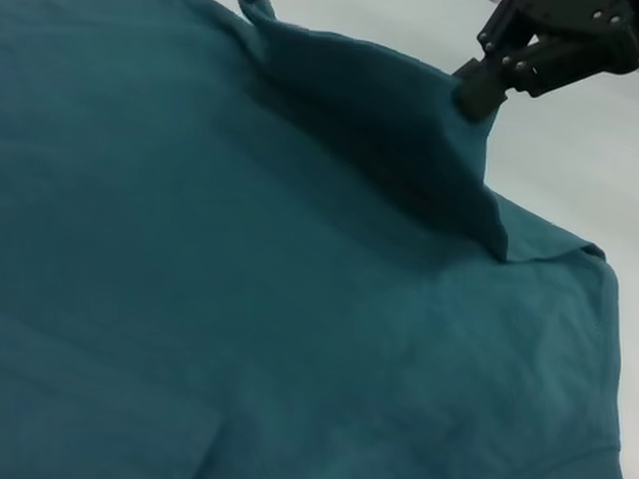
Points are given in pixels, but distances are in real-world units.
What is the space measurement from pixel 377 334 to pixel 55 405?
0.144 m

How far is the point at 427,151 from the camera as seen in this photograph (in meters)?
0.463

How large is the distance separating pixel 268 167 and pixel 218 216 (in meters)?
0.059

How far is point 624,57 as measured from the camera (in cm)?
39.7

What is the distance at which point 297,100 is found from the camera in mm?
522

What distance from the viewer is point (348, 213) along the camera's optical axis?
1.461 ft

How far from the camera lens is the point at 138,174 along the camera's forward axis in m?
0.417

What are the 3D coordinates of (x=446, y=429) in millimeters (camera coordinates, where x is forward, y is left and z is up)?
(346, -52, -77)

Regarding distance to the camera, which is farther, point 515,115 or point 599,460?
point 515,115

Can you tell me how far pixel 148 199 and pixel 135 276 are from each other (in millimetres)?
56

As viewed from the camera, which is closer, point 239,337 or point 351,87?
point 239,337

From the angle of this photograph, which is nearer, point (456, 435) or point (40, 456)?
point (40, 456)

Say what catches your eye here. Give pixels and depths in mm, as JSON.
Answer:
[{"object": "raised sleeve", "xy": [374, 122], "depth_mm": 480}]

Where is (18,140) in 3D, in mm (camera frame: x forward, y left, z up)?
(409, 146, 48)

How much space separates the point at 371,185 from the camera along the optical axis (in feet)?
1.557

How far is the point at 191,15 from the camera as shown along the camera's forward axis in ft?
1.879

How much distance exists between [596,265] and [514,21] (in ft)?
0.477

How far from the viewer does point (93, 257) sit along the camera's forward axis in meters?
0.360
